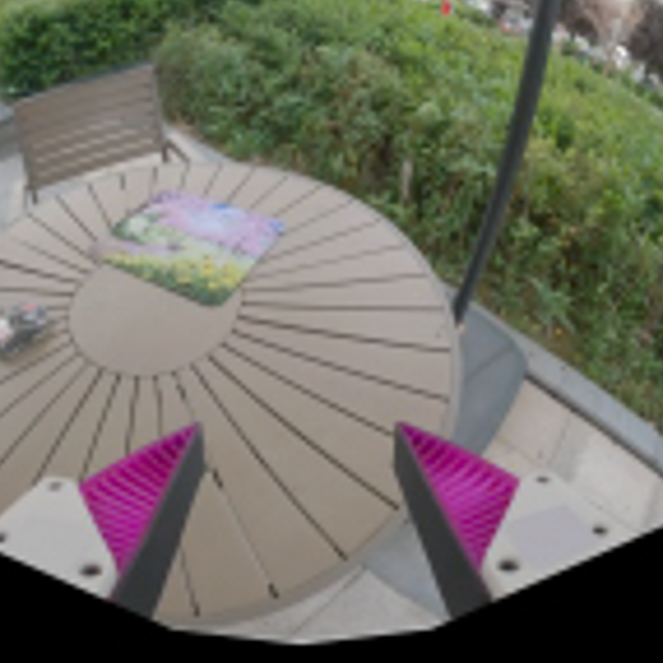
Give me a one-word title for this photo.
Patio
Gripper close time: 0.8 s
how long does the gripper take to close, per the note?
0.8 s
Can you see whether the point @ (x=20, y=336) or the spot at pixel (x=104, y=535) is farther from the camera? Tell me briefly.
The point @ (x=20, y=336), it's more distant.
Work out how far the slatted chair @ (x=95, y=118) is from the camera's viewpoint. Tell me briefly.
Depth: 38.5 in.
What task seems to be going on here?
A gripper is held over an outdoor table, perhaps about to handle the items on it.
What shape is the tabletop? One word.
Round
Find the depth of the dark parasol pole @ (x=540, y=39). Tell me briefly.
Maybe 23.7 in.
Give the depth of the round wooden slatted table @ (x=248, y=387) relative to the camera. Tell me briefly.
It's about 18.1 in away.
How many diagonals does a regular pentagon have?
Five diagonals
